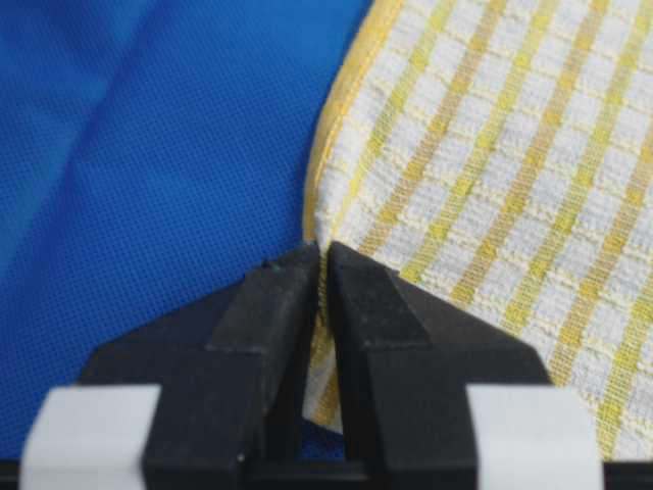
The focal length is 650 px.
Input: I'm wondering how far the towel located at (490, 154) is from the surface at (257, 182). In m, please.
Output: 0.065m
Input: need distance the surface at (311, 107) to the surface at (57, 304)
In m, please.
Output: 0.082m
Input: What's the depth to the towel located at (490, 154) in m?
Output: 0.176m
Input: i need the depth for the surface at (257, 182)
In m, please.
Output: 0.156m
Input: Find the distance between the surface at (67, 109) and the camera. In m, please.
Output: 0.163m
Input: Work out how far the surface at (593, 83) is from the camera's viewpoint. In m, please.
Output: 0.181m
